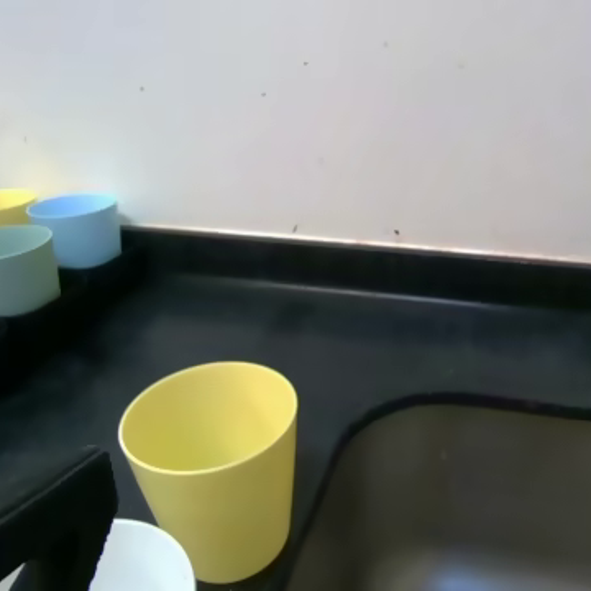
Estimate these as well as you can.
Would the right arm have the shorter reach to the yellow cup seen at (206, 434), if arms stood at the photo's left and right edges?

no

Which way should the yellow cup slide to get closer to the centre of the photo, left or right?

right

